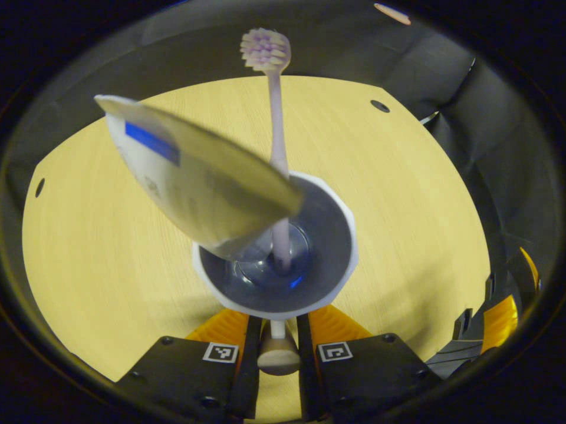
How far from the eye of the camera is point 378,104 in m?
0.378

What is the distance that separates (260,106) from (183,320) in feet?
1.286

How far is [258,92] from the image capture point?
31.1 centimetres

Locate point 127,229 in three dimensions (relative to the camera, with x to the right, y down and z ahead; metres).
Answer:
(-0.204, 0.024, 0.185)

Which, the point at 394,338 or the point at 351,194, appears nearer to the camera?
the point at 394,338

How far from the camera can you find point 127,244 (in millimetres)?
179

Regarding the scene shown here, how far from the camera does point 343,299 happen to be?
0.202m

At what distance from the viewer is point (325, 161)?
0.268 metres

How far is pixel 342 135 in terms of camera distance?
11.68 inches

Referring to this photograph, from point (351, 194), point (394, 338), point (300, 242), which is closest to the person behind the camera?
point (394, 338)

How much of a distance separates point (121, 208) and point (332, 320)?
286 mm

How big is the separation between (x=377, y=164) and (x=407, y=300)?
258mm

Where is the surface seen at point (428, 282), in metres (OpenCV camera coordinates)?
(0.247, 0.131, 0.226)

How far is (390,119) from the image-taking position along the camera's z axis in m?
0.356

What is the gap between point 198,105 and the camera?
0.907ft

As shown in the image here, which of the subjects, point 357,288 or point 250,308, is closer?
point 250,308

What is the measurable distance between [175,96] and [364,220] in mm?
458

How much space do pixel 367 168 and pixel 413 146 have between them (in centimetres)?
19.4

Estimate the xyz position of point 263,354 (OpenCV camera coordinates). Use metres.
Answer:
(-0.010, 0.085, 0.072)

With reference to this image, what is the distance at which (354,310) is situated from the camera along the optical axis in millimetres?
198

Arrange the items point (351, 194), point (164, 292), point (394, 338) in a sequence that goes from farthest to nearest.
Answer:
point (351, 194) → point (164, 292) → point (394, 338)

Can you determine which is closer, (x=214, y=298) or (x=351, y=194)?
(x=214, y=298)

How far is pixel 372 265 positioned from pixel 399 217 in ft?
0.333
